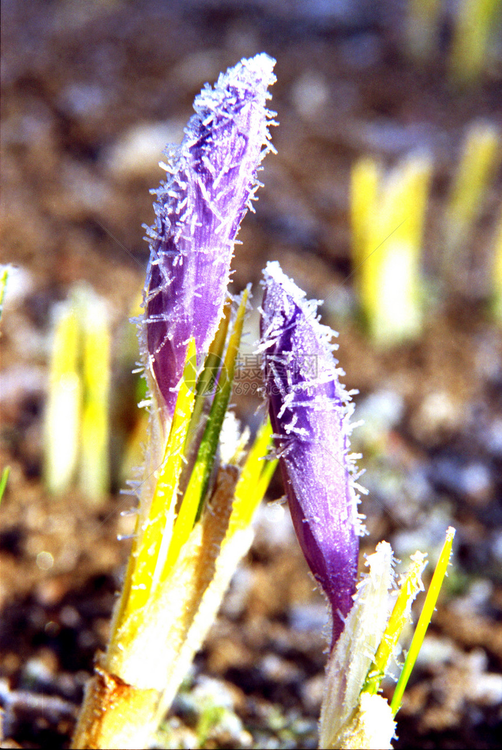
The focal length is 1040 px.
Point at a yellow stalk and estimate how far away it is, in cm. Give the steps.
Position in the image: (153, 521)
Opposite edges: (118, 672), (194, 341)
Size in pixels = √((194 − 118)² + (672 − 341)²) = 340 px
Physical size ≈ 3.0 cm
Distance from the camera = focal length × physical size / size in pixels = 1040 × 3.0 / 340 = 9.2 cm
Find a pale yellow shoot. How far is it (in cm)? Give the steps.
Position in the image: (94, 396)
Opposite edges: (94, 295), (94, 497)
Size in pixels = 497 − 295 = 202 px
Physical size ≈ 2.8 cm
Distance from the camera = focal length × physical size / size in pixels = 1040 × 2.8 / 202 = 14.4 cm
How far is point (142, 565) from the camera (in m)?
0.092
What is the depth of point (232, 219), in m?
0.085
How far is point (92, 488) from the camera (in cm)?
15.4
